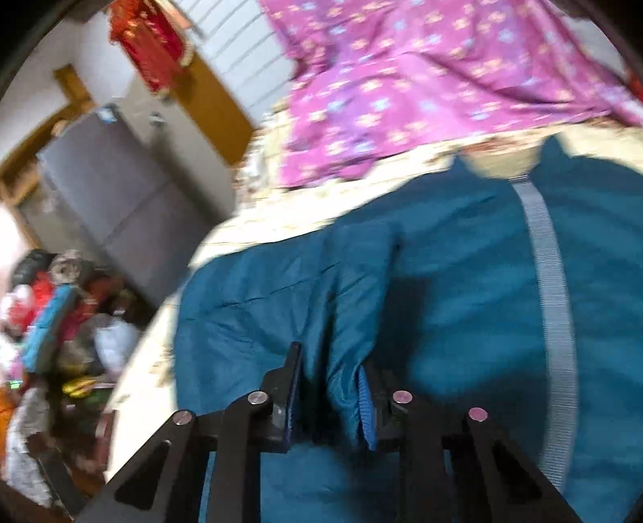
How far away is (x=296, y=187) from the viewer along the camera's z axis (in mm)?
645

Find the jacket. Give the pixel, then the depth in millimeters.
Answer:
[463, 289], 151 millimeters

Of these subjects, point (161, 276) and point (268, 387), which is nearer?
point (268, 387)

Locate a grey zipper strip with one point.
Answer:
(552, 282)

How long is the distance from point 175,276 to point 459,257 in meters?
1.322

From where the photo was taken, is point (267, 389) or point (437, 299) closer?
point (267, 389)

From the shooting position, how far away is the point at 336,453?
4.18 inches

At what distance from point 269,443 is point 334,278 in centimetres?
9.3

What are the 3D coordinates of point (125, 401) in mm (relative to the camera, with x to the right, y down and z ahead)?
(-413, 276, 338)

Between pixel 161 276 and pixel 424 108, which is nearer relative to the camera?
pixel 424 108

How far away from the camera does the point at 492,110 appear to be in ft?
1.508

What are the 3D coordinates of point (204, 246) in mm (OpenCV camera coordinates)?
(-334, -50, 663)

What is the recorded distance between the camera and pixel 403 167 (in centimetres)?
40.4

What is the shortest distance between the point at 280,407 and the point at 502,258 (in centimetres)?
17.4

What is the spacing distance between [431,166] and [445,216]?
0.197m

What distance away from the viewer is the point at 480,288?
5.69 inches

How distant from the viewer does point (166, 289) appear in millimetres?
1102

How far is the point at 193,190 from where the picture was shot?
4.943 ft

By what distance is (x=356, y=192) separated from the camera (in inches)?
16.55
